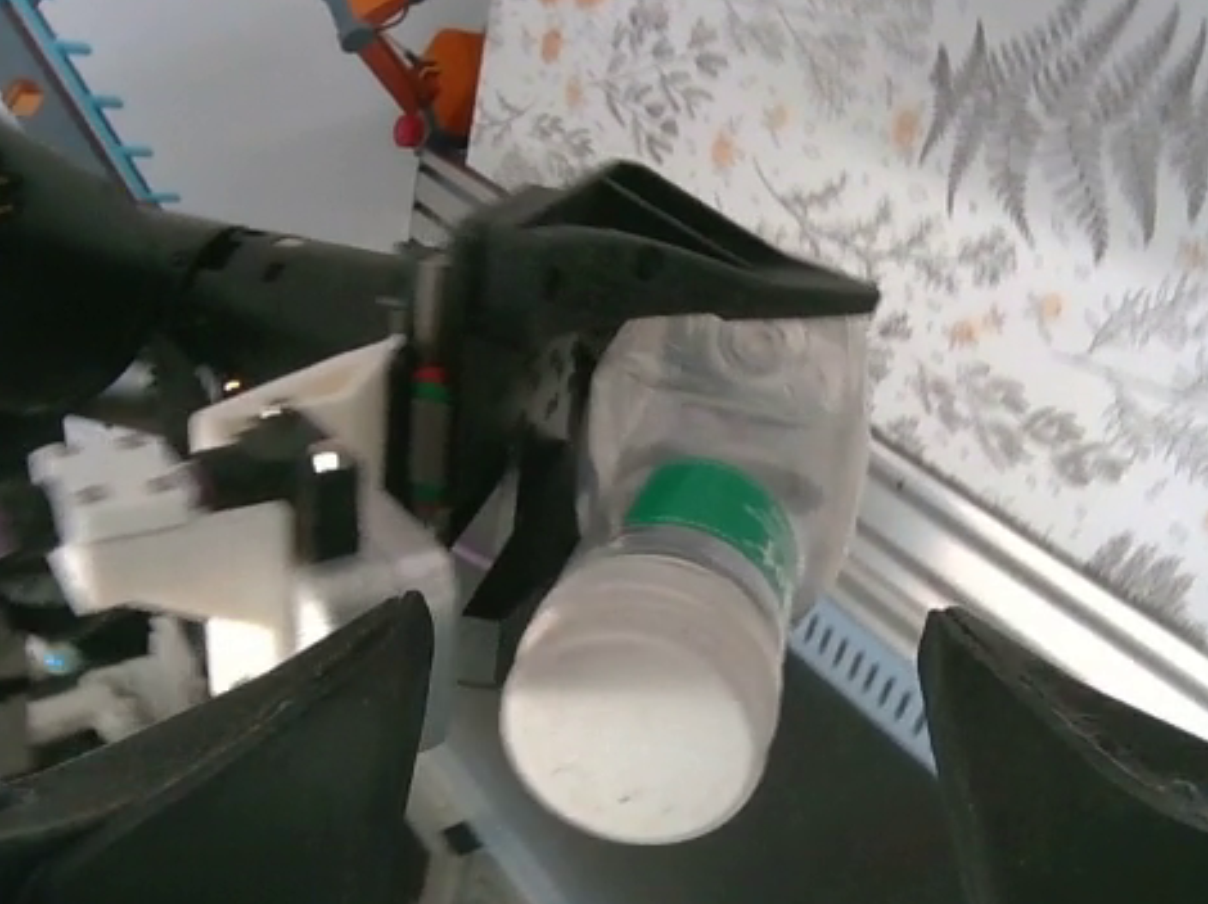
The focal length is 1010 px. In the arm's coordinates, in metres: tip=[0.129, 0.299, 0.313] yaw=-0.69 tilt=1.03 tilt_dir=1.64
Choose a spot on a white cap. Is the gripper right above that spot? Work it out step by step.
White cap: at (643, 707)
Where the gripper would land: (674, 621)
Gap right in the picture ≈ 0.004 m
Gap up in the picture ≈ -0.010 m
Picture right, in the arm's axes = (cos(yaw), sin(yaw)) = (cos(-0.69), sin(-0.69)) = (0.771, -0.637)
Picture up, in the arm's axes = (-sin(yaw), cos(yaw)) = (0.637, 0.771)
Move = gap right * picture right + gap up * picture up = 0.004 * (0.771, -0.637) + (-0.010) * (0.637, 0.771) = (-0.003, -0.010) m
Goal = tip + move = (0.129, 0.299) + (-0.003, -0.010) = (0.126, 0.289) m
Distance to move = sqrt((-0.003)^2 + (-0.010)^2) = 0.010 m
Lined up (within 0.02 m)? 0.010 < 0.02, so yes
